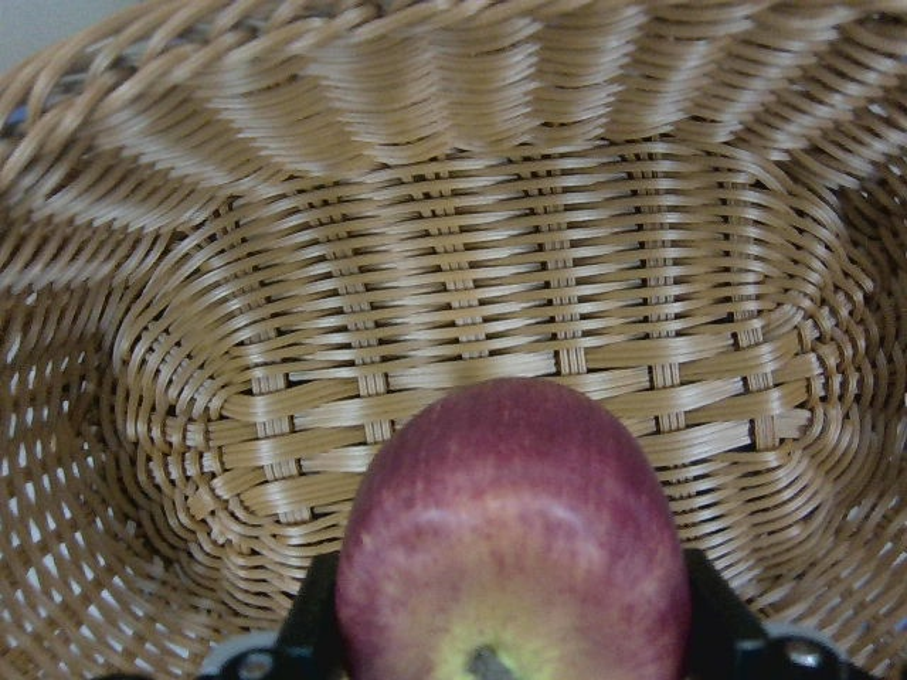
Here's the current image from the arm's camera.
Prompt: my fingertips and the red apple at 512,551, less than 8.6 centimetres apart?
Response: yes

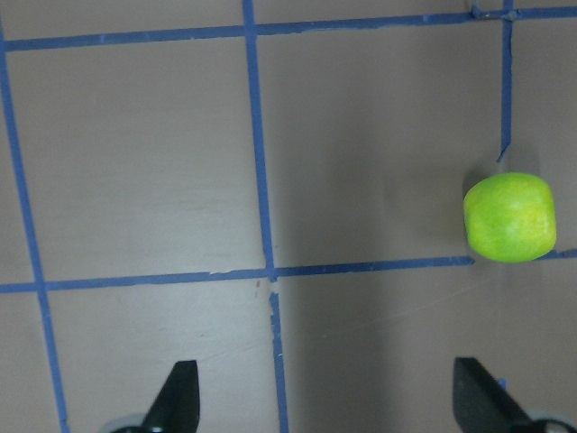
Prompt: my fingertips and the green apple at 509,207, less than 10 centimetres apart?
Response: no

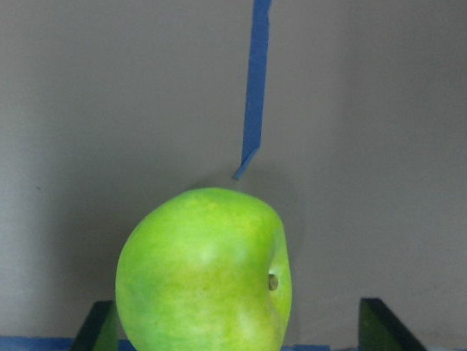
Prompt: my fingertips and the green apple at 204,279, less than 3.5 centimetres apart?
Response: yes

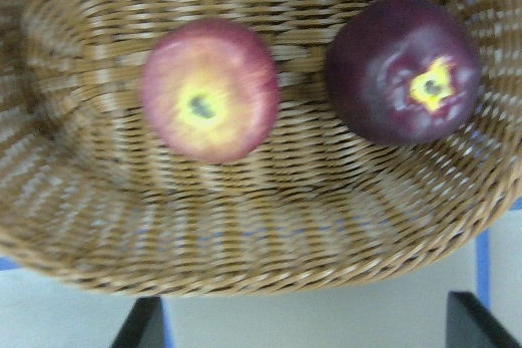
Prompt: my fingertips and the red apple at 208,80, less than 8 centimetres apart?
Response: no

